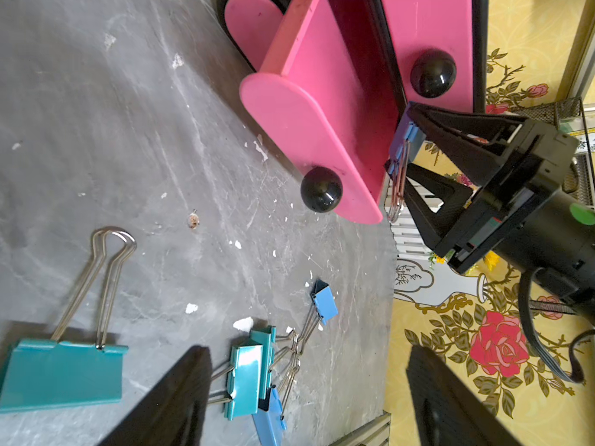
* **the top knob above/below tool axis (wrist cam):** up: 2.7 in
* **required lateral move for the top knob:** right
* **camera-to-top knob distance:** 7.9 in
